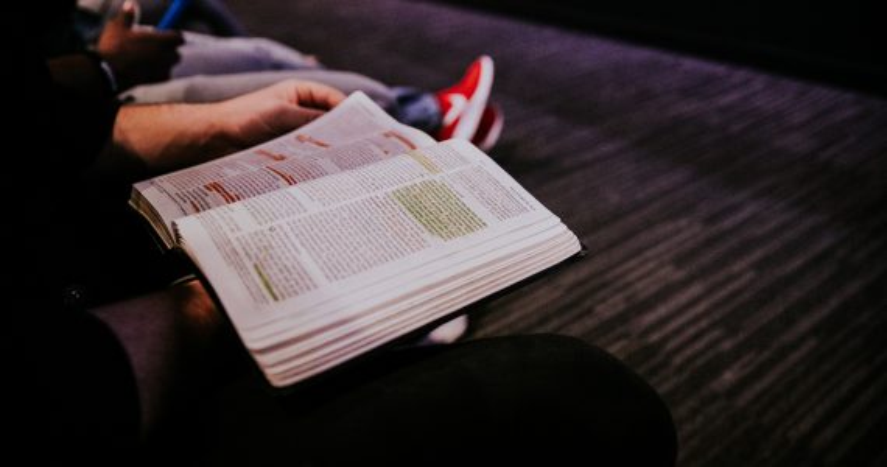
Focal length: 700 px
3D dist the book page at pixel (358, 234) to the red sneaker at pixel (466, 100): 453 millimeters
lens-to-red sneaker at pixel (466, 100) distance: 830 millimeters
the book page at pixel (358, 234) observed depth: 412 millimeters
